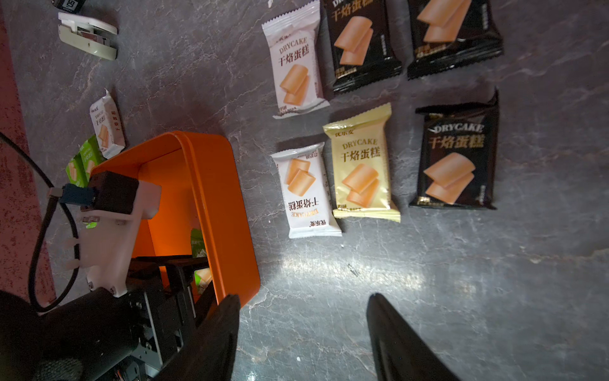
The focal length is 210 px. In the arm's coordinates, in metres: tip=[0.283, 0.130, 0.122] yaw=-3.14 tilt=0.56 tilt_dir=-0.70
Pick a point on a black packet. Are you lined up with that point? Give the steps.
Black packet: at (460, 127)
Where the gripper would land: (356, 232)
Offset right in the image ≈ 0.069 m
Offset up in the image ≈ 0.083 m
Image right, in the arm's axes = (cos(yaw), sin(yaw)) = (cos(-3.14), sin(-3.14)) = (-1.000, -0.002)
Image up, in the arm's axes = (-sin(yaw), cos(yaw)) = (0.002, -1.000)
Move = offset right × image right + offset up × image up = 0.069 × (-1.000, -0.002) + 0.083 × (0.002, -1.000) = (-0.069, -0.083) m
Goal = tip + move = (0.283, 0.130) + (-0.069, -0.083) = (0.214, 0.047) m
Distance to move = √((-0.069)² + (-0.083)²) = 0.108 m
Lined up (within 0.02 m)? 0.108 ≥ 0.02, so no
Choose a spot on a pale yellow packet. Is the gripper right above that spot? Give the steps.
Pale yellow packet: at (360, 157)
Where the gripper would land: (356, 232)
Offset right in the image ≈ 0.004 m
Offset up in the image ≈ 0.064 m
Image right, in the arm's axes = (cos(yaw), sin(yaw)) = (cos(-3.14), sin(-3.14)) = (-1.000, -0.002)
Image up, in the arm's axes = (-sin(yaw), cos(yaw)) = (0.002, -1.000)
Move = offset right × image right + offset up × image up = 0.004 × (-1.000, -0.002) + 0.064 × (0.002, -1.000) = (-0.004, -0.064) m
Goal = tip + move = (0.283, 0.130) + (-0.004, -0.064) = (0.279, 0.066) m
Distance to move = √((-0.004)² + (-0.064)²) = 0.064 m
Lined up (within 0.02 m)? 0.064 ≥ 0.02, so no
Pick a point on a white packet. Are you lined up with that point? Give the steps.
White packet: at (301, 168)
Where the gripper would land: (356, 232)
Offset right in the image ≈ -0.049 m
Offset up in the image ≈ 0.055 m
Image right, in the arm's axes = (cos(yaw), sin(yaw)) = (cos(-3.14), sin(-3.14)) = (-1.000, -0.002)
Image up, in the arm's axes = (-sin(yaw), cos(yaw)) = (0.002, -1.000)
Move = offset right × image right + offset up × image up = -0.049 × (-1.000, -0.002) + 0.055 × (0.002, -1.000) = (0.049, -0.055) m
Goal = tip + move = (0.283, 0.130) + (0.049, -0.055) = (0.332, 0.075) m
Distance to move = √(0.049² + (-0.055)²) = 0.074 m
Lined up (within 0.02 m)? 0.074 ≥ 0.02, so no
